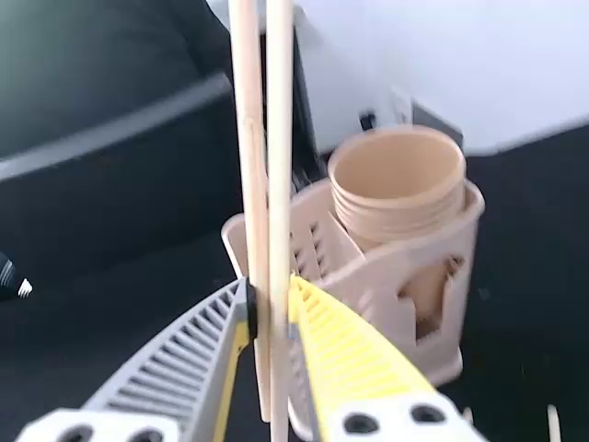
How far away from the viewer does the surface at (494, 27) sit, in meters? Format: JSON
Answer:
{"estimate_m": 1.065}
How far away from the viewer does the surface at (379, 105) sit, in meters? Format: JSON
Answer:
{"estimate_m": 1.890}
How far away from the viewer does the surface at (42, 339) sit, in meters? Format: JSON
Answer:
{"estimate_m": 0.438}
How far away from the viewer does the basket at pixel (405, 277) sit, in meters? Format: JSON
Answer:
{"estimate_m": 0.250}
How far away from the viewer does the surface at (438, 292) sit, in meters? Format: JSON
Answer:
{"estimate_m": 0.277}
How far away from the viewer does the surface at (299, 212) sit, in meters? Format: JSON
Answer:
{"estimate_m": 0.283}
